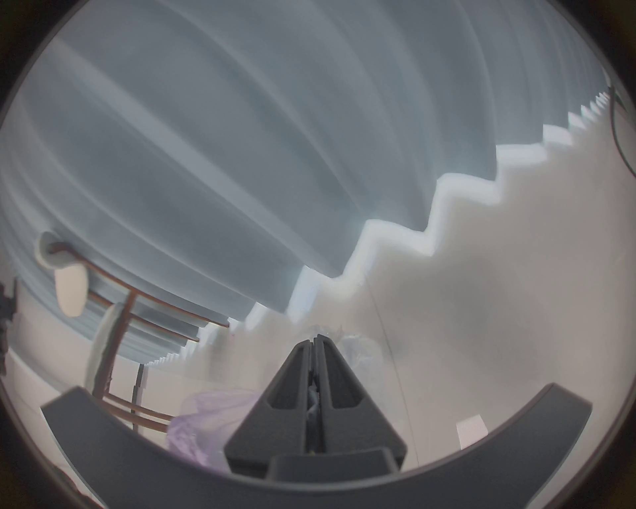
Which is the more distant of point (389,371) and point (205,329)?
Point (205,329)
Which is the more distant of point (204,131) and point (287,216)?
Point (287,216)
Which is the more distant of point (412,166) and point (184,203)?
Point (184,203)
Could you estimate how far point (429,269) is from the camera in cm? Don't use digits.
Twenty-seven centimetres
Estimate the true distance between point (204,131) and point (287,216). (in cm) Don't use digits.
Seventeen centimetres
